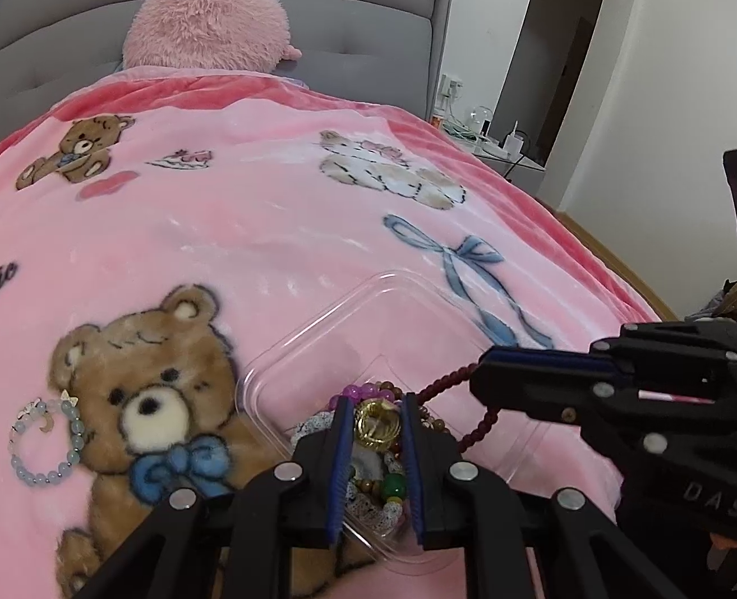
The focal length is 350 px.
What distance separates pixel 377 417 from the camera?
0.12m

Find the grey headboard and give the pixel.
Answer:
(375, 4)

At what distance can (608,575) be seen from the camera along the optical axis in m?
0.04

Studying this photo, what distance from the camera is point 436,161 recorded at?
579 millimetres

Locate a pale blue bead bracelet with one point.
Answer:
(44,442)

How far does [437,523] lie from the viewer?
62mm

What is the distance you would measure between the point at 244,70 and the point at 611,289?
2.753ft

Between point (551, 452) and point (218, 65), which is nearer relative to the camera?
point (551, 452)

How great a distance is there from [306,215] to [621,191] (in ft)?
6.95

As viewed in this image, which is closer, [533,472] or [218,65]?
[533,472]

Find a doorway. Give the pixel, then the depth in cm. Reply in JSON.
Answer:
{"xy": [554, 60], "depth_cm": 272.9}

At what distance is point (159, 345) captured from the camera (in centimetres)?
18.8

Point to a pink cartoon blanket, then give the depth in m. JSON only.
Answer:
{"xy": [274, 217], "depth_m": 0.312}

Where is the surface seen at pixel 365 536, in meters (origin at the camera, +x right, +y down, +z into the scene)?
(-0.002, 0.109, 0.133)

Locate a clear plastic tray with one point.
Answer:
(330,335)

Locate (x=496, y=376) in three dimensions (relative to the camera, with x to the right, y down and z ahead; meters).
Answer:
(0.045, 0.027, 0.113)

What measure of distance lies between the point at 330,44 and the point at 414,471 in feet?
3.36

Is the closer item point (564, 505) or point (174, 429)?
point (564, 505)

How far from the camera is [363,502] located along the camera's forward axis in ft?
0.47

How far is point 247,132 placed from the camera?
0.49 metres

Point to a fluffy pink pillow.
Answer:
[207, 27]

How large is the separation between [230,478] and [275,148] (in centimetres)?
44.3

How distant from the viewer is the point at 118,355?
174 mm
